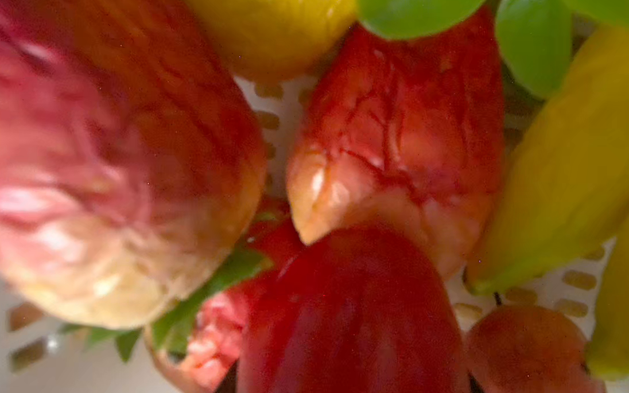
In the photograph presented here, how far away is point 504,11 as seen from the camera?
0.074 meters

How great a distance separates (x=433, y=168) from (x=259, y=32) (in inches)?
1.87

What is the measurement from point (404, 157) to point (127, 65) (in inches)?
2.08

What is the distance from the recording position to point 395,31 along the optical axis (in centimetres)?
7.2

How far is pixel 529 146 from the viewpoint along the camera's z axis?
0.087 m

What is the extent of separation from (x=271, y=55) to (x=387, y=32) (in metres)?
0.030

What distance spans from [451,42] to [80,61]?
6.9cm

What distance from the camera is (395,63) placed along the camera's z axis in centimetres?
7.9

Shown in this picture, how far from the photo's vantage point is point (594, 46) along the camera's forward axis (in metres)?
0.075

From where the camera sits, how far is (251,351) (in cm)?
7.4

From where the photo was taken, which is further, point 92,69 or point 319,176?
point 319,176

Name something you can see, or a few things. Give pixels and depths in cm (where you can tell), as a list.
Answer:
- dark-red glossy fruit (347, 294)
- large pink-red fruit (61, 102): 5.5 cm

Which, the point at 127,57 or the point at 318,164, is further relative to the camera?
the point at 318,164

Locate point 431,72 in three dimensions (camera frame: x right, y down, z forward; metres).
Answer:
(0.026, -0.025, 0.079)

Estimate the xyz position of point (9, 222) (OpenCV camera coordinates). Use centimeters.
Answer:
(-4.3, 0.3, 5.8)

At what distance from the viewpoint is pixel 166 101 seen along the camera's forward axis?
0.065 meters

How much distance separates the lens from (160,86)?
6.4 centimetres
